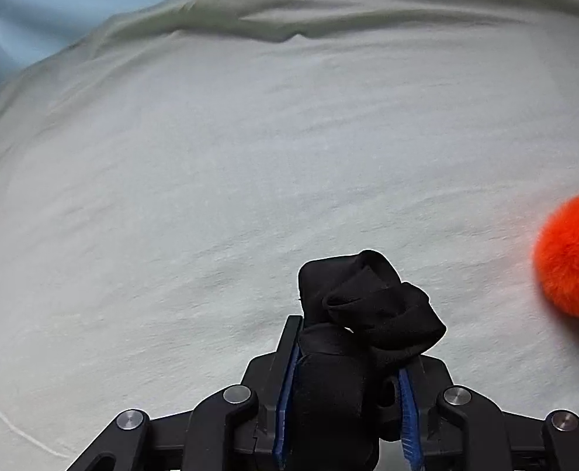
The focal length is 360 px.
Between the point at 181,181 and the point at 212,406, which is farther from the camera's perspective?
the point at 181,181

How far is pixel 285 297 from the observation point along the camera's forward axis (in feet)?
0.619

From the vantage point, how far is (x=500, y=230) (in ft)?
0.632

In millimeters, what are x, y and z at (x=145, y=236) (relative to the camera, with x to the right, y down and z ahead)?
(-93, 0, 219)

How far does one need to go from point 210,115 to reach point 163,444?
0.810 ft

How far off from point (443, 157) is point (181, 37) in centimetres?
30.0

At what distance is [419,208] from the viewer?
0.679 feet

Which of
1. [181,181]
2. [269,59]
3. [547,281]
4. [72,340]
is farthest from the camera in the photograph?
[269,59]

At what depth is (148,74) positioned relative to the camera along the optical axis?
1.034 feet

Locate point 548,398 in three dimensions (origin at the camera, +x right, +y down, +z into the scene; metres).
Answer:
(0.133, 0.088, 0.140)

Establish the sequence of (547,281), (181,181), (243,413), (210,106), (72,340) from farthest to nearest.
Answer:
1. (210,106)
2. (181,181)
3. (72,340)
4. (547,281)
5. (243,413)

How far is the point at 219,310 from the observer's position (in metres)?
0.189

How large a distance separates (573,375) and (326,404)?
0.161 m

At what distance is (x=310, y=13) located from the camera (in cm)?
31.9

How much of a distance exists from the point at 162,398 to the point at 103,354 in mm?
48

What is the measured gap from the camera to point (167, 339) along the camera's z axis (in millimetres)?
184

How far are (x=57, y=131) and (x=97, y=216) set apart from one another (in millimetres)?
145

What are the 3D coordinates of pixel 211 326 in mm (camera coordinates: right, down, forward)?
(-42, 47, 185)

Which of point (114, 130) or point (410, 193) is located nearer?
point (410, 193)

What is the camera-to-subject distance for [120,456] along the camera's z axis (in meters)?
0.059

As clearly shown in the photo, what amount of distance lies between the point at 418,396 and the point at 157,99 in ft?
1.006

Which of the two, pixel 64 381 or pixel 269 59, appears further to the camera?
pixel 269 59

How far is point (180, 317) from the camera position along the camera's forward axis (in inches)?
7.46
